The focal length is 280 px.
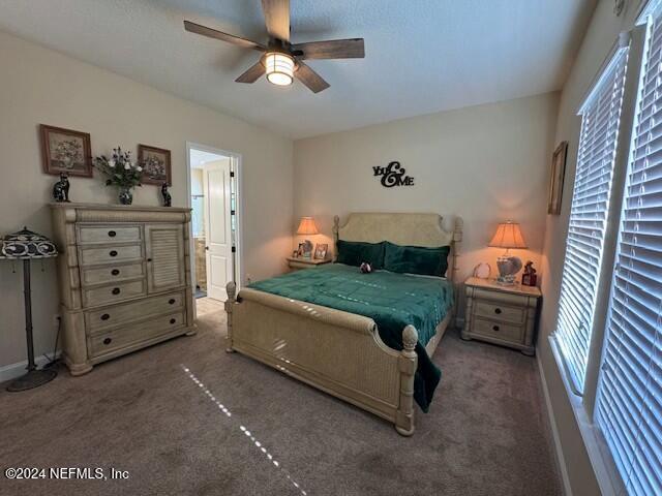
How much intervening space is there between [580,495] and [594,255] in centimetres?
104

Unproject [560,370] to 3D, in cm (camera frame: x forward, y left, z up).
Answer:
(164, -136, -73)

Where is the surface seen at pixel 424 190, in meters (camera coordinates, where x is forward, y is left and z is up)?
(3.68, -1.24, 0.76)

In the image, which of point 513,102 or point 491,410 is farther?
point 513,102

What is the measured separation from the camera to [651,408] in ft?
2.39

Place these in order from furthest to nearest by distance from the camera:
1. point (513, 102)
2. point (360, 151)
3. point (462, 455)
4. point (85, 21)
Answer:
point (360, 151) > point (513, 102) > point (85, 21) > point (462, 455)

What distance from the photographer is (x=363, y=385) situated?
6.29ft

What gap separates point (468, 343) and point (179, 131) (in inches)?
160

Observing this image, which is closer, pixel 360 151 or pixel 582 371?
pixel 582 371

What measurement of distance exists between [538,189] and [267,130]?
3.70m

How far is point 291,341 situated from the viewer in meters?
2.27

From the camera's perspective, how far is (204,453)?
1.61 meters

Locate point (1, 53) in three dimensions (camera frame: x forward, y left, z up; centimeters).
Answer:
(210, 249, 147)

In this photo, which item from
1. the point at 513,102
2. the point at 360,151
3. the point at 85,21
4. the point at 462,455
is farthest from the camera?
the point at 360,151

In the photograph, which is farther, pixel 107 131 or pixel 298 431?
pixel 107 131

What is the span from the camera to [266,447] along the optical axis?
5.46 feet

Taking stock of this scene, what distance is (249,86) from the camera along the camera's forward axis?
2893 millimetres

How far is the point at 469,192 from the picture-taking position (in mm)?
3391

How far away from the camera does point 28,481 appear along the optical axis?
4.72 ft

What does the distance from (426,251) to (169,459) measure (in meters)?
3.00

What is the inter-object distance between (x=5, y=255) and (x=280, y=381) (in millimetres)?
2235

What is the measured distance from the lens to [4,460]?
154 cm

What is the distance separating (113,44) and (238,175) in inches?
73.7
